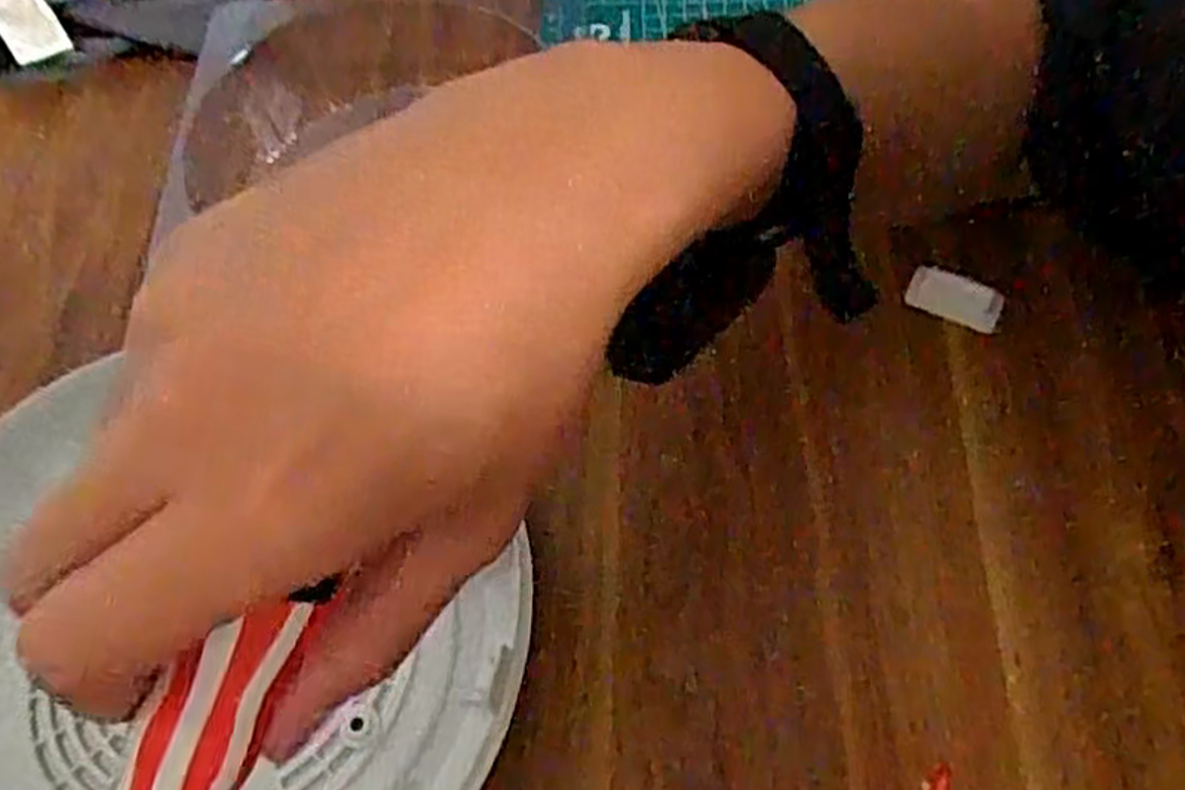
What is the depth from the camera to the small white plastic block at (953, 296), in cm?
38.4
